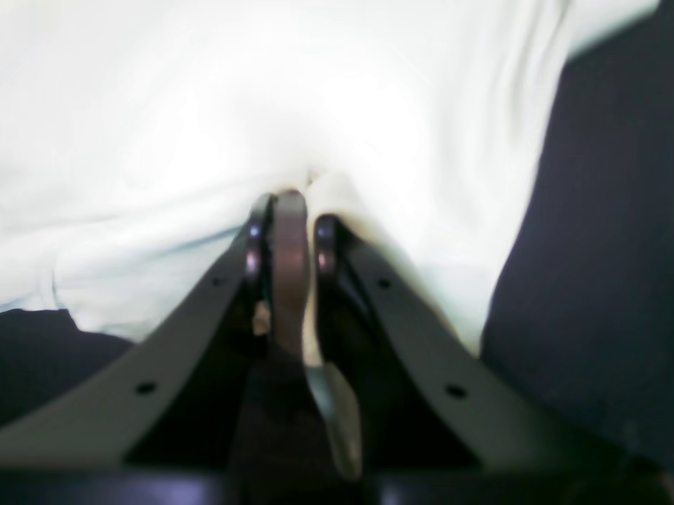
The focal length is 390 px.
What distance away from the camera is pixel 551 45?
156 millimetres

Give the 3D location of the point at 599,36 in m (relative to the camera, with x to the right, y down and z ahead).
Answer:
(0.099, -0.082, 0.154)

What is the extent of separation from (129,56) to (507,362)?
231mm

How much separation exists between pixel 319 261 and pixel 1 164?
8.51 inches

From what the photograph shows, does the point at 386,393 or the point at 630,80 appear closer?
the point at 386,393

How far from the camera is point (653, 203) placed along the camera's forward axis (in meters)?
0.164

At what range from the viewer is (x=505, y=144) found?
0.166 meters

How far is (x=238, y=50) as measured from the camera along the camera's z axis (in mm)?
171

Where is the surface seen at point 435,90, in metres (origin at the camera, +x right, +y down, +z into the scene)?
(0.040, -0.067, 0.163)

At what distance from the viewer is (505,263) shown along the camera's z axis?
0.168 metres

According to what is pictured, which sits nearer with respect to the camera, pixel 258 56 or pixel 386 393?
pixel 386 393

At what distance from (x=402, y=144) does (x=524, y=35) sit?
0.063m

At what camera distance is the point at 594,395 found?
18.1 centimetres

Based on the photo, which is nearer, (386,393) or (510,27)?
(386,393)

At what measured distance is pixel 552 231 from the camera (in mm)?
171

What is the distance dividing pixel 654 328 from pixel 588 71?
0.357 feet

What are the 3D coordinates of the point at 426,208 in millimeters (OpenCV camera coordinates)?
(34, -17, 154)

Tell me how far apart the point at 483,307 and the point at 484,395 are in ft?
0.396

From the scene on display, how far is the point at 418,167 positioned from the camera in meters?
0.153

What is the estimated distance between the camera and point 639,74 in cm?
15.6

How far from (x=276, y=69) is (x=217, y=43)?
3.1 cm
